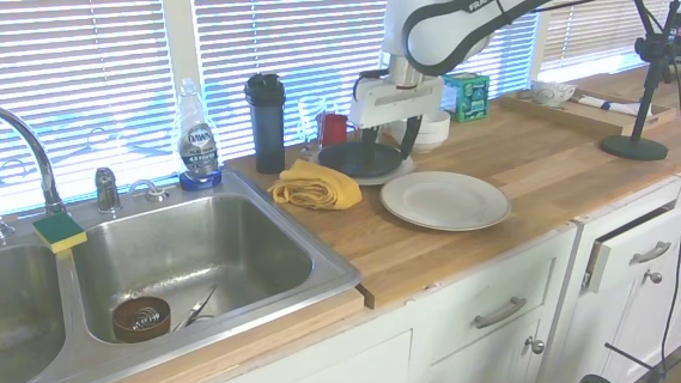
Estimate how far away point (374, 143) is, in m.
0.875
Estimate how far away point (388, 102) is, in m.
0.835
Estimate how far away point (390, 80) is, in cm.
81.3
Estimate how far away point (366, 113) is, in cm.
81.9
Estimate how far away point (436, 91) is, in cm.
88.7
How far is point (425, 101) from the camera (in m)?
0.884
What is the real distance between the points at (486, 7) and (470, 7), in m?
0.019
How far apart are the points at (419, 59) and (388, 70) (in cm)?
13.4
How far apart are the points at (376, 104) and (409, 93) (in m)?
0.079
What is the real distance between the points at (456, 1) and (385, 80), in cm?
21.0
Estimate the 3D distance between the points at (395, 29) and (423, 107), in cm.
17.6
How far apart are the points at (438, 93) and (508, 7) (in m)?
0.297
